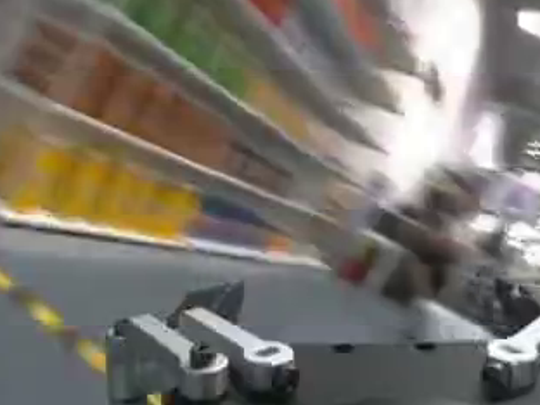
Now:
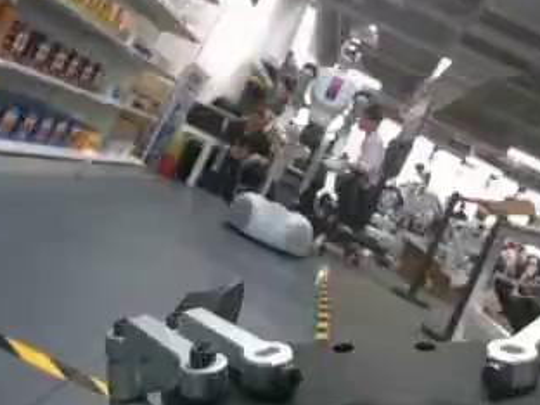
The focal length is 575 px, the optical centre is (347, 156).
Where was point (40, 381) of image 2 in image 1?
out of view
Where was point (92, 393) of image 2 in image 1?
out of view
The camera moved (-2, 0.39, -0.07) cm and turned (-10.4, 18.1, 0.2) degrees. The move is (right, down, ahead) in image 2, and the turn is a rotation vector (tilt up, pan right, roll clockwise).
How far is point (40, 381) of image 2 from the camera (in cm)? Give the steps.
In image 1: out of view, so can't triangulate
Depth by eye ≈ 104.3 cm
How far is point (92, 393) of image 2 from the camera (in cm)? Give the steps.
In image 1: out of view, so can't triangulate
Depth by eye ≈ 108.7 cm
